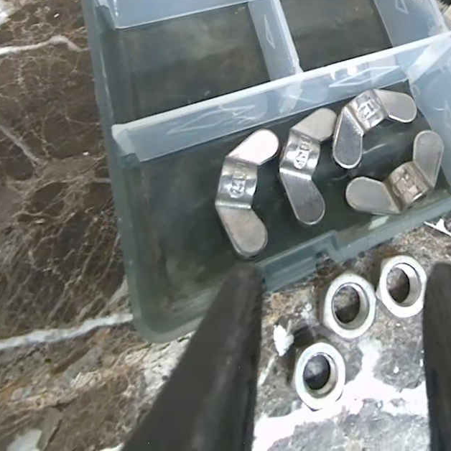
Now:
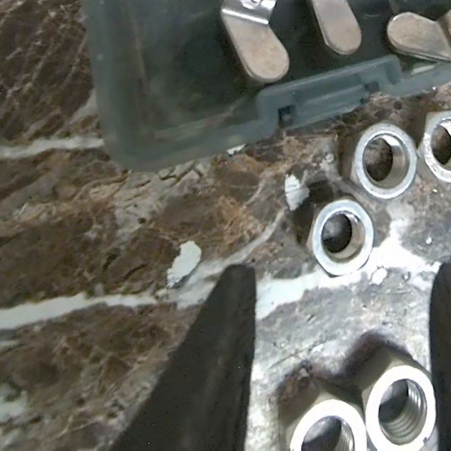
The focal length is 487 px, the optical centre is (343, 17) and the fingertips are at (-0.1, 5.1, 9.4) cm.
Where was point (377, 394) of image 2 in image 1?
out of view
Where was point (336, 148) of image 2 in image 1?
[313, 298]
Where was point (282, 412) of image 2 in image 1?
out of view
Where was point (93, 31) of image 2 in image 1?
[123, 231]
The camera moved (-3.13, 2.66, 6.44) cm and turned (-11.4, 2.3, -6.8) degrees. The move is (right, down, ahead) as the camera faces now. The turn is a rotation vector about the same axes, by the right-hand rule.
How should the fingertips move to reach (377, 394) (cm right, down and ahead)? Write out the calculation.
Match in image 1: out of view, so can't triangulate
Estimated depth ≈ 14.7 cm
Right of the camera ≈ 1.0 cm
Down from the camera ≈ 10.7 cm
Offset = (right, down, depth) - fingertips = (1.0, 10.7, 14.7) - (-0.1, 5.1, 9.4) = (1.1, 5.6, 5.3) cm
Between the fingers? no
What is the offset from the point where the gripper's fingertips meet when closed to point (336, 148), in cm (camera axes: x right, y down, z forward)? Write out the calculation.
Match in image 1: (313, 298)
Lens distortion: small
Corrected for the turn = (313, 298) rotated by (11.4, -2.3, 6.8) degrees = (272, 176)
Parallax in x = 272 - 336 = -64 px
Pixels from centre = 272 - 343 = -71 px
Depth = (focal length * move right - pixels from centre * move ahead) / parallax = (487 * (-3.13) - (-71) * 6.44) / (-64) = (-1524.31 - (-457.24)) / (-64) = -1067.07 / (-64) = 16.7 cm
Right of the camera ≈ -0.2 cm
Down from the camera ≈ 4.2 cm
Offset = (right, down, depth) - fingertips = (-0.2, 4.2, 16.7) - (-0.1, 5.1, 9.4) = (-0.1, -0.9, 7.3) cm
Between the fingers? no
